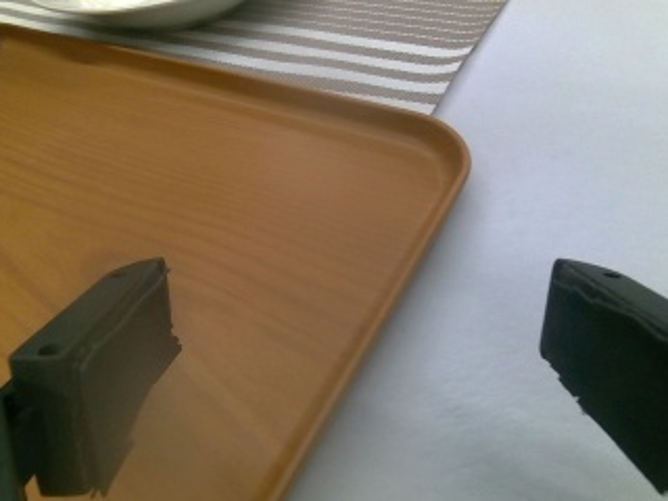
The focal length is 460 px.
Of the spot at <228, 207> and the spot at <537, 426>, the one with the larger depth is the spot at <228, 207>.
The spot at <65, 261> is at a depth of 0.17 m.
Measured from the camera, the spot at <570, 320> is 0.09 m away.
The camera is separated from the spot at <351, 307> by 0.15 m.
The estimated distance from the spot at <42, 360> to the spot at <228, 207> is 0.13 m.
